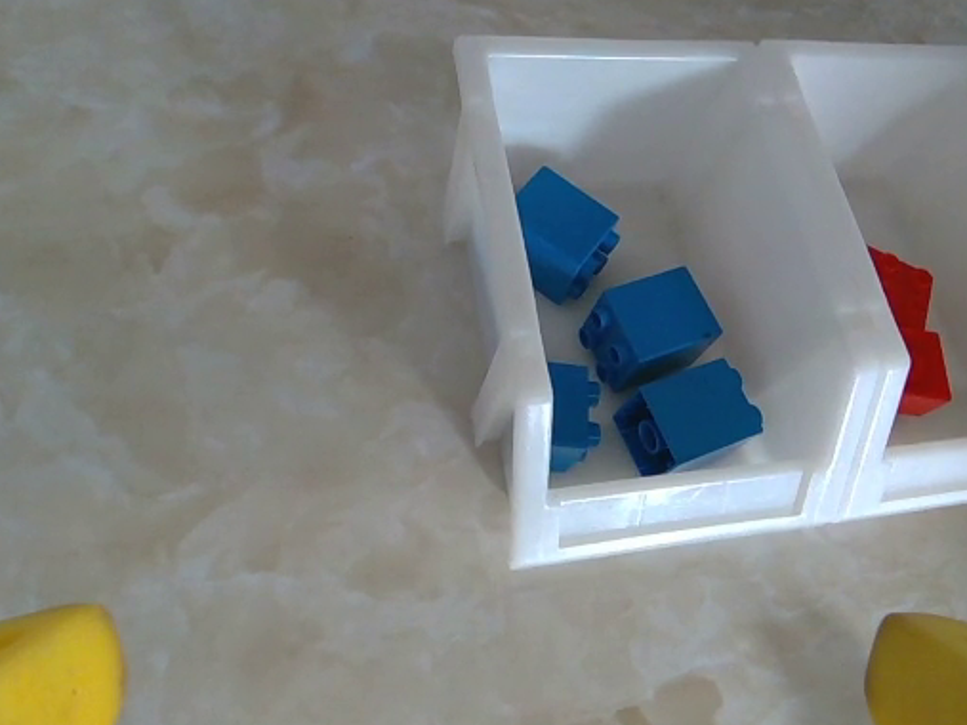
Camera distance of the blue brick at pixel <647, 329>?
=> 28 cm or so.
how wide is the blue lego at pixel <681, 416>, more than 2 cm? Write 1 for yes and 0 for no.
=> 1
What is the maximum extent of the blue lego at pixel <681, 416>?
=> About 5 cm, I think.
